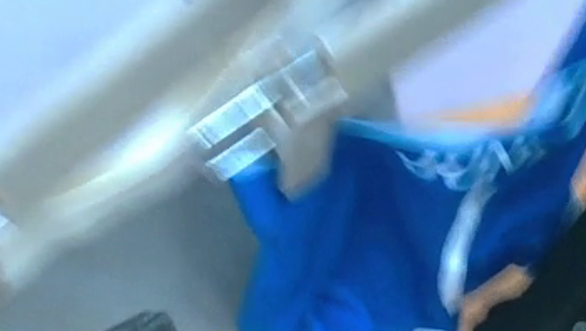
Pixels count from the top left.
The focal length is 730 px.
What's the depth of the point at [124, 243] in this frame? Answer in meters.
0.304 meters
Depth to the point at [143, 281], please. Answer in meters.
0.326 meters
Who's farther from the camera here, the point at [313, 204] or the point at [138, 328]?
The point at [313, 204]
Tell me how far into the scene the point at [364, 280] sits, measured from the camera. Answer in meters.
0.326 meters
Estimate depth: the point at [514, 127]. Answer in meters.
0.282 meters
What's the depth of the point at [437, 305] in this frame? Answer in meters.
0.368 meters
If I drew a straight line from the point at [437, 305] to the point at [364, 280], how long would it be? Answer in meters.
0.064 meters
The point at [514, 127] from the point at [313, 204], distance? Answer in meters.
0.085 meters
